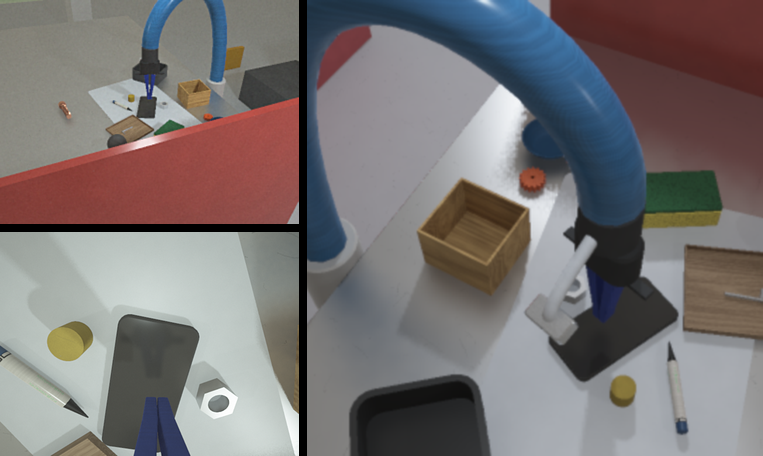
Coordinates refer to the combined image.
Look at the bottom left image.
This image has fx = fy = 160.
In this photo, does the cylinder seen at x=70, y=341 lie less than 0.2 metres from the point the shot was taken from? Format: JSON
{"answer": true}

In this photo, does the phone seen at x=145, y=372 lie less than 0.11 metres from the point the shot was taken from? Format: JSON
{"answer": false}

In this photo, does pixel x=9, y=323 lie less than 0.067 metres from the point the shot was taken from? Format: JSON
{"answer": false}

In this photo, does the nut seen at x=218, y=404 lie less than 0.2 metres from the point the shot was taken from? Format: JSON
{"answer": true}

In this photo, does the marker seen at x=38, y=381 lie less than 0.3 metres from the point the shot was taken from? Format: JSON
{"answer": true}

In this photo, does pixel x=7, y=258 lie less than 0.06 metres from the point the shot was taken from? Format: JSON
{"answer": false}

